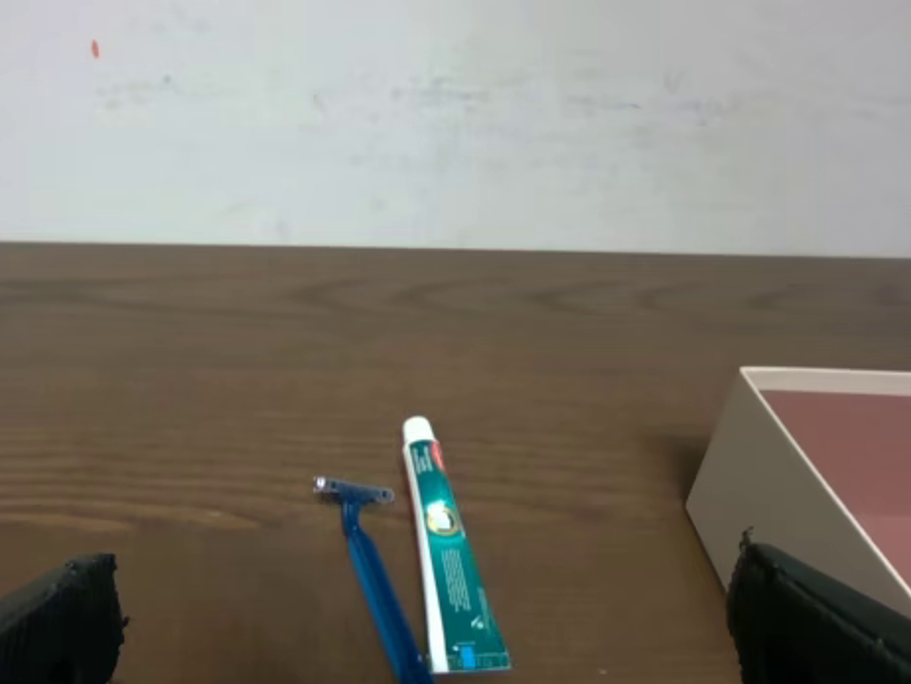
Q1. is the teal Colgate toothpaste tube left of the jaws
Reply YES or NO.
A1. NO

Q2. How far is the blue razor from where the picture was taken?
A2. 13.2 inches

Q3. Sideways distance, fingertips to the blue razor?
A3. 1.2 inches to the left

Q4. Robot, how far forward along the approach axis is the teal Colgate toothpaste tube from your fingertips?
A4. 4.6 inches

